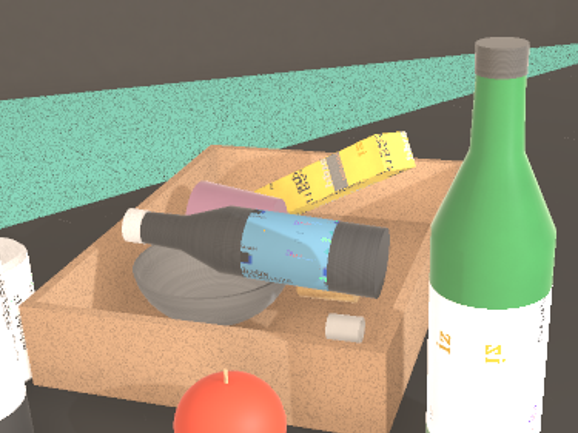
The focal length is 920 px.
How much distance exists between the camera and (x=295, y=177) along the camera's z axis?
95.2 centimetres

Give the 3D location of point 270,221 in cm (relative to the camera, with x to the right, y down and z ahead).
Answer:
(-1.5, 0.4, 77.1)

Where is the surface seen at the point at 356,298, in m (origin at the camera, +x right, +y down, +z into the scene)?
(0.064, 0.077, 0.860)

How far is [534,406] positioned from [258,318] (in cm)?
32.1

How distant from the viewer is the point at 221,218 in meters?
0.78

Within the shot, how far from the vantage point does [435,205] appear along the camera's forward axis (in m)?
1.01

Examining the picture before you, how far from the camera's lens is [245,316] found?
80.8cm

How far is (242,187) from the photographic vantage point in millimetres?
1081

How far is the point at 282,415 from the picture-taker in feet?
2.07

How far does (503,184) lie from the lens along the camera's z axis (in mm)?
531

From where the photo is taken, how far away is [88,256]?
816 mm

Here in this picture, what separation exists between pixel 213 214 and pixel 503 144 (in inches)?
12.72

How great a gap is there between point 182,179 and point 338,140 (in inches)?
14.59
